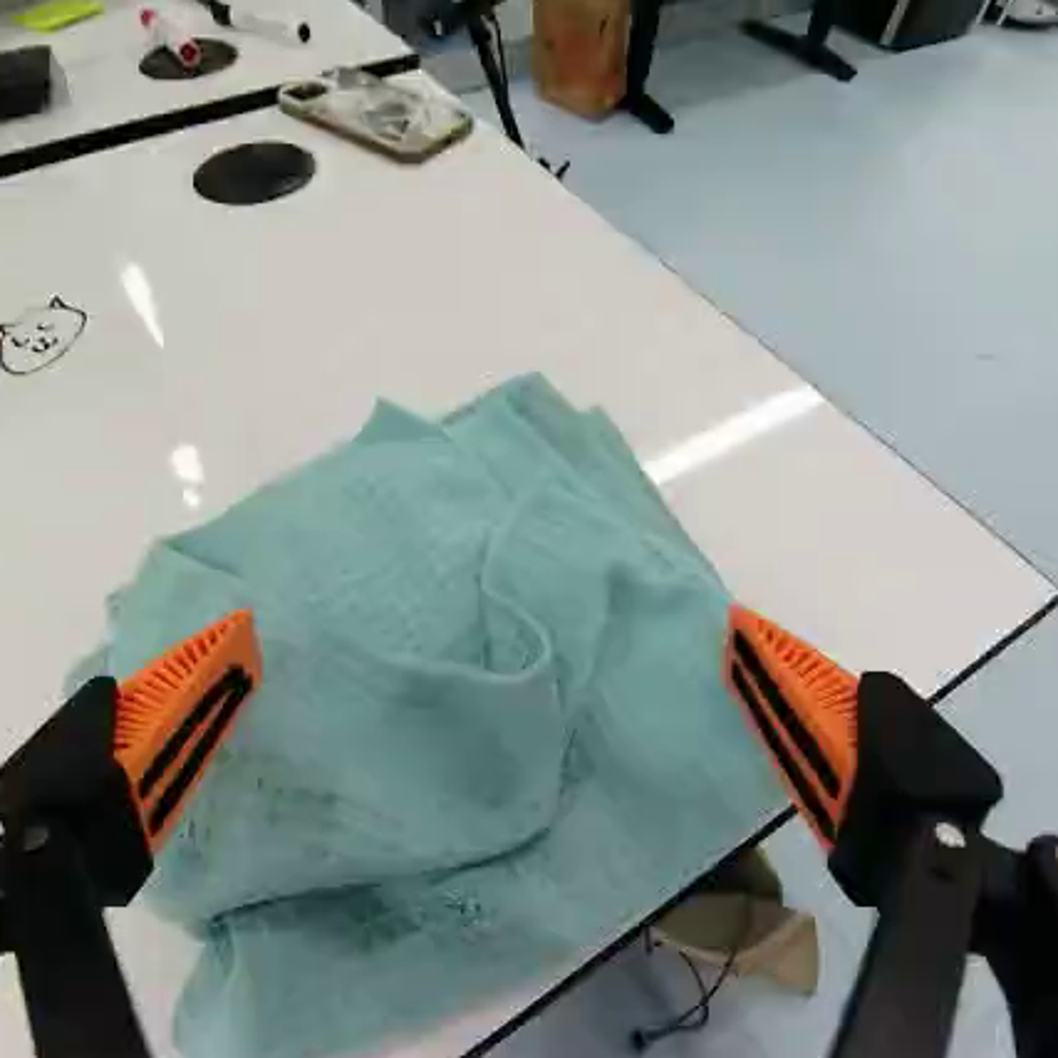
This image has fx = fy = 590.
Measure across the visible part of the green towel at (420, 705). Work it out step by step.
Physical size ~ 20.5 cm
Endpoints: (349, 444), (498, 991)
Size in pixels = sqrt((498 - 349)**2 + (991 - 444)**2) = 567 px
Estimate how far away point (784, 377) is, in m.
0.315
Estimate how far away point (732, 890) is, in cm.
77.0
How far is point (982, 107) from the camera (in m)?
2.212
